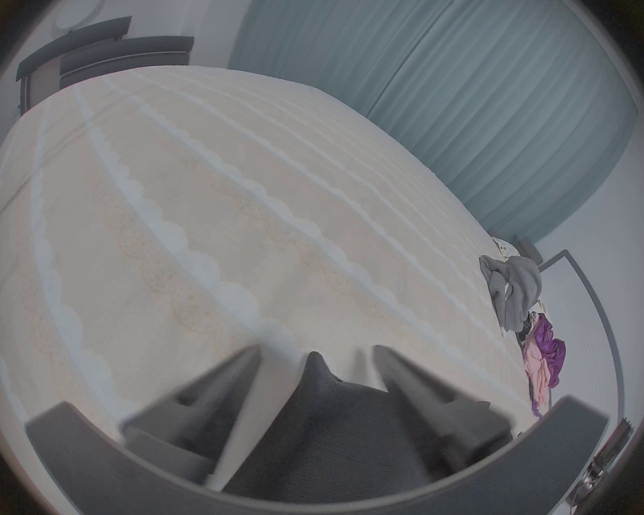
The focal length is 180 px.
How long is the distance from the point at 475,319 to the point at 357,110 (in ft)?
4.95

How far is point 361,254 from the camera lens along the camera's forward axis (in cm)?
15.6

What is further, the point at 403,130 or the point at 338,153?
the point at 403,130

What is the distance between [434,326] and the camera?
6.06 inches

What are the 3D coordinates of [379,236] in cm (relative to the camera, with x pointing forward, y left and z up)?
(18.7, -6.1, 2.3)

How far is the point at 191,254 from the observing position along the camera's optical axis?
88mm

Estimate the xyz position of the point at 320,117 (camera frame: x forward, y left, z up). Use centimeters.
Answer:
(37.3, 0.2, 33.8)

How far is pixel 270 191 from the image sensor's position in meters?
0.14

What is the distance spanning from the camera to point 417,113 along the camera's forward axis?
0.97 metres

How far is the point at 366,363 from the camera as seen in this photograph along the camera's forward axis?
10.3cm

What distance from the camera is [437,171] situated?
44.95 inches

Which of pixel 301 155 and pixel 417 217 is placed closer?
pixel 301 155

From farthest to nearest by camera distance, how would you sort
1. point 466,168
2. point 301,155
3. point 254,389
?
point 466,168
point 301,155
point 254,389

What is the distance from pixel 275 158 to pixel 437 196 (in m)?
0.55

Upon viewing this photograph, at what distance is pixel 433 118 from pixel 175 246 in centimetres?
153.6

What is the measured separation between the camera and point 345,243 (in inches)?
6.04

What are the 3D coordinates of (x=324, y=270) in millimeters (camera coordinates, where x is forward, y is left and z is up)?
(127, -1, -9)

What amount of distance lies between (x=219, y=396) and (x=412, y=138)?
1.55m

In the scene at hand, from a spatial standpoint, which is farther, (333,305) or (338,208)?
(338,208)

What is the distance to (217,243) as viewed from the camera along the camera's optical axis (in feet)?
0.33

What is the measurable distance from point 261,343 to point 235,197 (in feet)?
0.34

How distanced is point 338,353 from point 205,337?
73 millimetres

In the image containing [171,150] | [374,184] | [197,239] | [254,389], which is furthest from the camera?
[374,184]
